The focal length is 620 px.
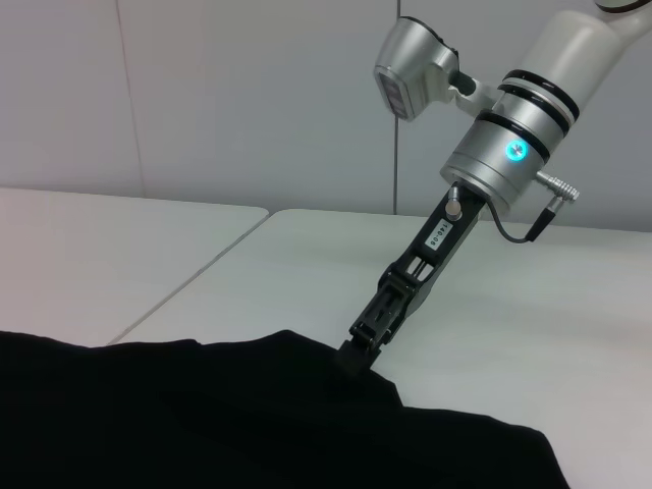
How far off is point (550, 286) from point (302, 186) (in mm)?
360

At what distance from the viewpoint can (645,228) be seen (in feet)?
2.41

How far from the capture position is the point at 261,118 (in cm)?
80.4

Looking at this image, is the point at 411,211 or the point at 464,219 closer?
the point at 464,219

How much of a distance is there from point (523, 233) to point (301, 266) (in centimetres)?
26.5

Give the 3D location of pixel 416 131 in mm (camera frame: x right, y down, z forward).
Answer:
(118, -141, 758)

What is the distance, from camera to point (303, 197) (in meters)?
0.83

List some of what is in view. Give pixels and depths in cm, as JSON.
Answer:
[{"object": "white wall", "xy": [255, 102], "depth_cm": 79.7}, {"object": "fabric", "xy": [204, 418], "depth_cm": 40.1}]

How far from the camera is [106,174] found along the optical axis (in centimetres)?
89.6

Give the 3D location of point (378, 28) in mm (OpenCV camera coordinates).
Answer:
(69, -254, 722)

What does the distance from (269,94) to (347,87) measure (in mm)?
102

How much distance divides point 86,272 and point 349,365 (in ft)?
1.13

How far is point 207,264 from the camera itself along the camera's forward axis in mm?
664

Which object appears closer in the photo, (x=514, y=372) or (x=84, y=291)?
(x=514, y=372)

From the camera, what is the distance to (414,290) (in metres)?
0.41

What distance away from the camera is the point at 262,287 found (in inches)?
23.84

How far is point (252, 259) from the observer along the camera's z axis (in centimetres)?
67.6
